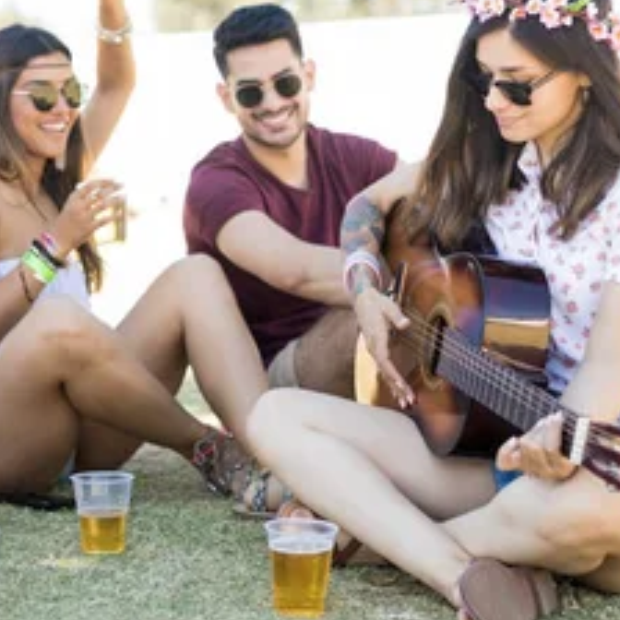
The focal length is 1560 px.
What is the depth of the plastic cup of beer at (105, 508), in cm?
380.9
